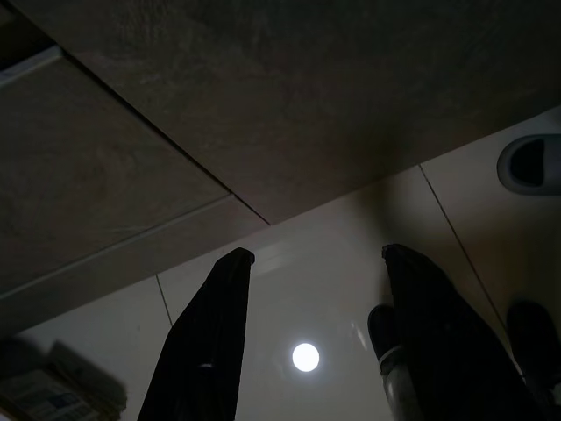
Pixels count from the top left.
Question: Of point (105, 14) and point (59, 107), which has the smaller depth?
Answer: point (105, 14)

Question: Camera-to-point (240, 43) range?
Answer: 18.7 cm

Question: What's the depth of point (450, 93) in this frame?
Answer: 36.4 cm

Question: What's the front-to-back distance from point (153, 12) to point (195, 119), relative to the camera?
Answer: 8.9 cm

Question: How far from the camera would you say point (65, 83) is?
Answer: 17.1 cm

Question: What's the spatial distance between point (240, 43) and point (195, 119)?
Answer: 7.0 cm

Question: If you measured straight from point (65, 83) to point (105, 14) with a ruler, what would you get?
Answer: 4.6 cm

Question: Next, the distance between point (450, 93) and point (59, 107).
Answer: 34.8 cm

